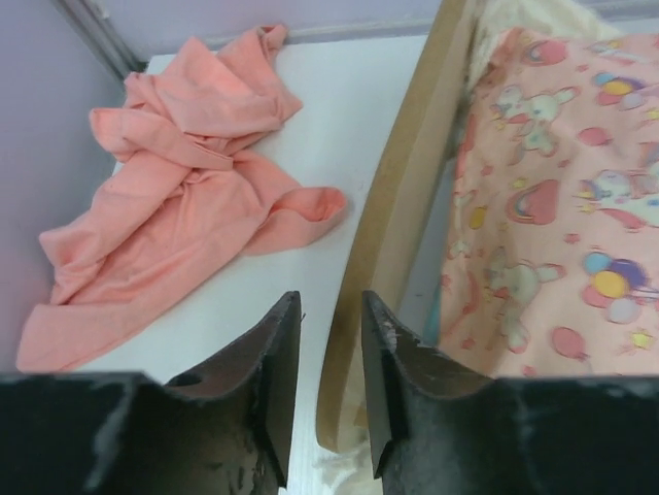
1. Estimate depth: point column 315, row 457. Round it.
Looks like 35 cm.
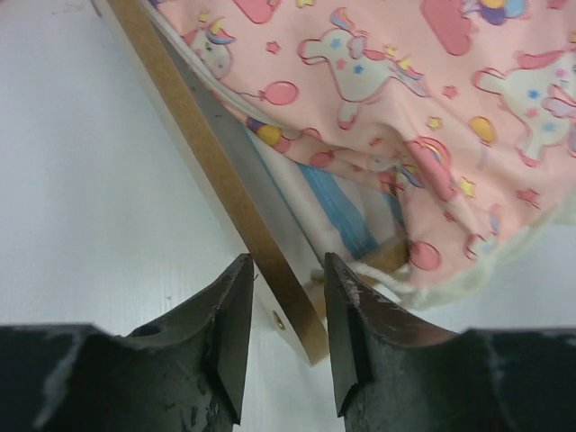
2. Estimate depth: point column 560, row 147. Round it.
Looks like 17 cm.
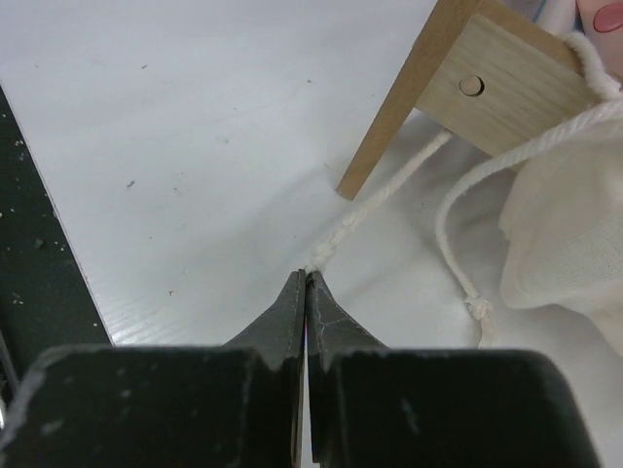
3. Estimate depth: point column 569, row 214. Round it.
Looks like 14 cm.
